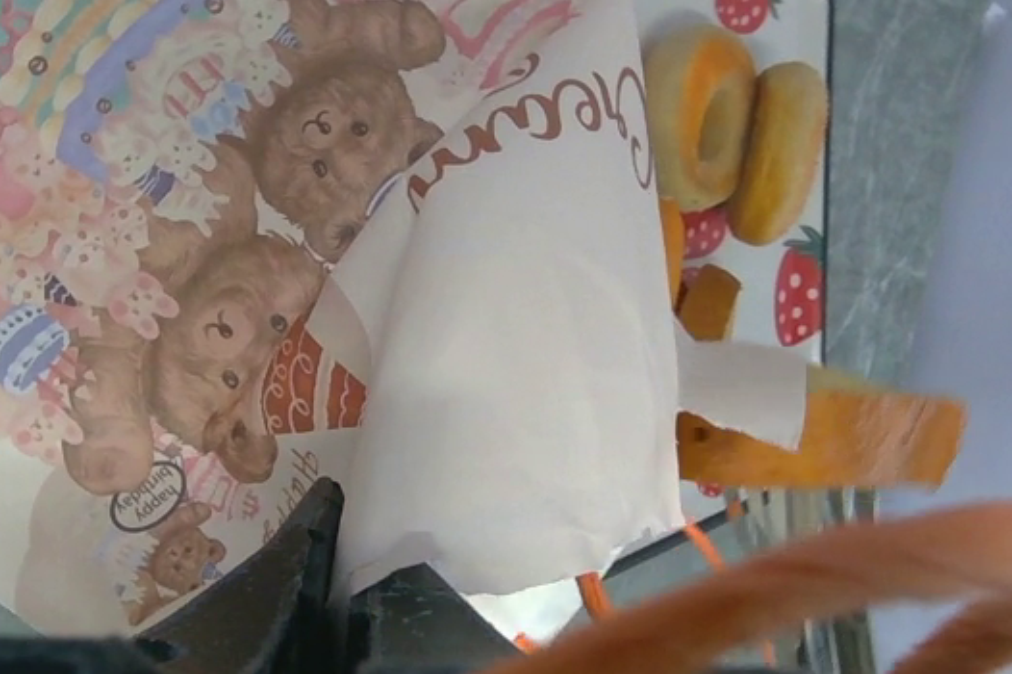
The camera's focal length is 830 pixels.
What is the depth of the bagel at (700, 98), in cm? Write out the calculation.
Real size ≈ 9.3 cm
Endpoints: (697, 26), (706, 206)
Size in pixels = √((706 - 697)² + (206 - 26)²) = 180 px
Depth = focal length × real size / size in pixels = 830 × 9.3 / 180 = 42.9 cm
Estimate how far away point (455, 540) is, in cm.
12.7
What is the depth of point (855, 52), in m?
0.564
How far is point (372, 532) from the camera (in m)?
0.119
